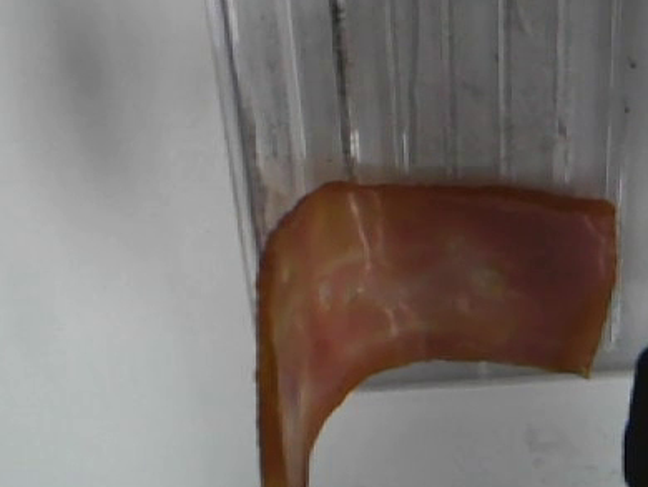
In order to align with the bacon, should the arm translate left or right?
right

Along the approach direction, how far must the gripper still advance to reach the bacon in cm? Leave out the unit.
5.7

